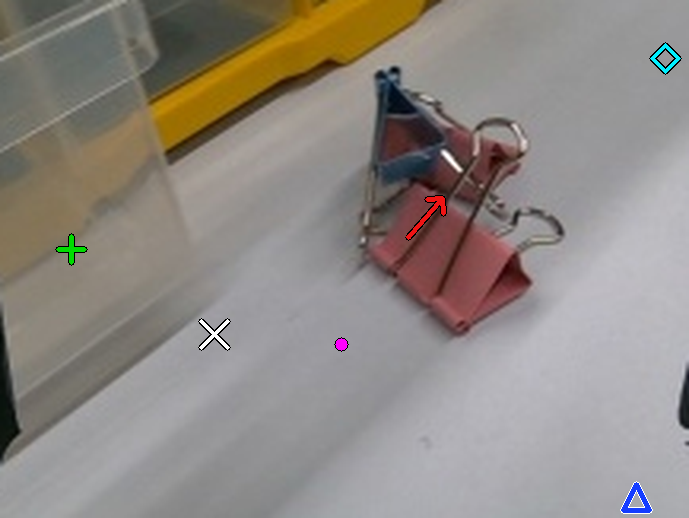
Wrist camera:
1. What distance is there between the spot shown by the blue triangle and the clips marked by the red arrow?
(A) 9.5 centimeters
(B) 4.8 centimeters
A
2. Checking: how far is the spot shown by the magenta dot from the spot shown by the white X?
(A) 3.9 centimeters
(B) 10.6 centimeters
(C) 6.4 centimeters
A
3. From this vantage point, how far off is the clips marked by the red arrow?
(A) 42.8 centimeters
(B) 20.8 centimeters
B
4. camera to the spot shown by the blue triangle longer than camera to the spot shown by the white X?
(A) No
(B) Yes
A
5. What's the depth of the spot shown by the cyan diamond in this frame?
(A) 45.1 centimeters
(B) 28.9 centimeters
B
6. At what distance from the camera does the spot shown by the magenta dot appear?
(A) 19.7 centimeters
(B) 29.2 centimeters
A
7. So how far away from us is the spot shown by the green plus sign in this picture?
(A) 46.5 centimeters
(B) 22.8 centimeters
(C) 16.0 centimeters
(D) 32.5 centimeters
C
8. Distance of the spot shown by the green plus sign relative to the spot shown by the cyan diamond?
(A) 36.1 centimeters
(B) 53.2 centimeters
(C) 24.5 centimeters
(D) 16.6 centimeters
C
